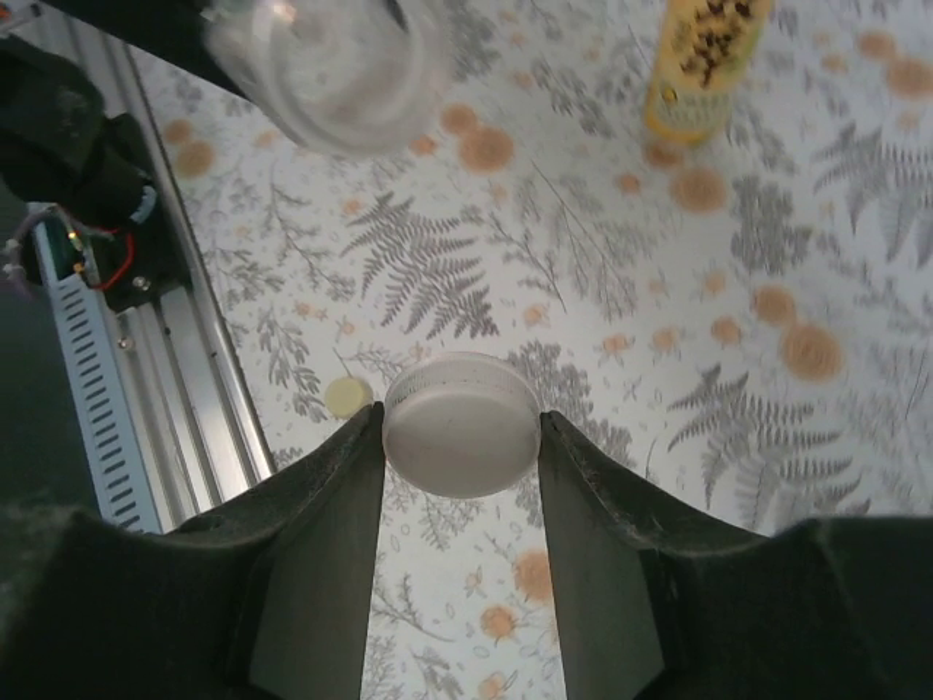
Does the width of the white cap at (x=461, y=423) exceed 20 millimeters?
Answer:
Yes.
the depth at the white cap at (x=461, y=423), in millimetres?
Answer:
134 millimeters.
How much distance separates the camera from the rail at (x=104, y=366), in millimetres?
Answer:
461 millimeters.
